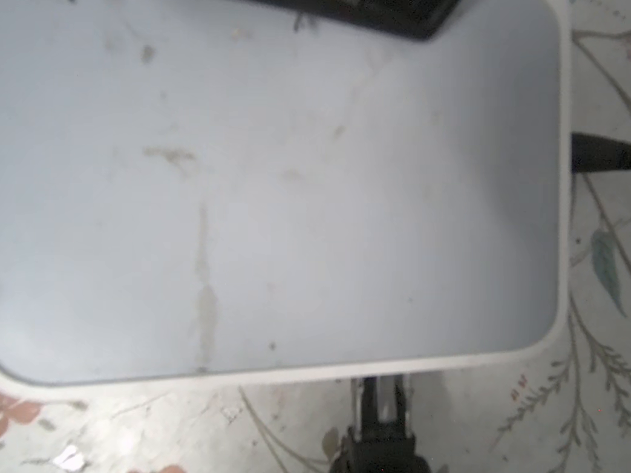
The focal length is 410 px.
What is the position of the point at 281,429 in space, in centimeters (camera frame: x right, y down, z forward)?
(-0.7, 4.2, 9.5)

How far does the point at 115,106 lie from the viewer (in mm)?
79

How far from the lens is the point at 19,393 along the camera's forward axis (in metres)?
0.079

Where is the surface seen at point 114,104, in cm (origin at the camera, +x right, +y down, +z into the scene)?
(-3.4, -2.2, 7.9)

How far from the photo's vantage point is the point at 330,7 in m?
0.069

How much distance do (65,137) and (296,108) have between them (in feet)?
0.130

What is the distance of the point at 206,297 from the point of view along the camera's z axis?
0.263 ft

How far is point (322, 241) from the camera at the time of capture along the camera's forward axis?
0.079 metres

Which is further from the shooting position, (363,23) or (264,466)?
(264,466)

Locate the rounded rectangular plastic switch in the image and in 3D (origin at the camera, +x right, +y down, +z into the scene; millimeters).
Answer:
(262, 176), at (-9, -10, 79)

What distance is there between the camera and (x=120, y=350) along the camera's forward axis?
8.0 cm

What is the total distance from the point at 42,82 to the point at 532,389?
120mm

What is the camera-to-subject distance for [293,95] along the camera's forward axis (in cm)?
7.8

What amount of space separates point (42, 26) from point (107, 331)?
0.050m

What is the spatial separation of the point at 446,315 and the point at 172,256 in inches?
2.07

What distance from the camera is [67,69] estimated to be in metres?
0.079
